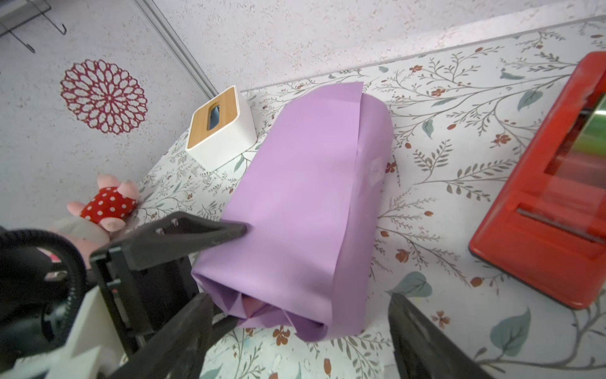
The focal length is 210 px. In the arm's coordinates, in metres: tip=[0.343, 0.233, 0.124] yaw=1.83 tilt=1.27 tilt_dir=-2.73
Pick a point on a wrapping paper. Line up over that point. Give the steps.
Wrapping paper: pixel (295, 196)
Going straight down, the gripper lands at: (337, 331)
Offset right in the image ≈ -0.019 m
Offset up in the image ≈ 0.091 m
Image right, in the arm's axes = (cos(yaw), sin(yaw)) = (cos(1.83), sin(1.83)) = (-0.256, 0.967)
Image up, in the arm's axes = (-sin(yaw), cos(yaw)) = (-0.967, -0.256)
Move = offset right · image right + offset up · image up = -0.019 · (-0.256, 0.967) + 0.091 · (-0.967, -0.256) = (-0.083, -0.042) m
New position = tip + move = (0.343, 0.233) + (-0.083, -0.042) = (0.260, 0.191) m
Distance to move = √((-0.083)² + (-0.042)²) = 0.093 m
Lined up before the move (within 0.02 m)? 0.093 ≥ 0.02, so no
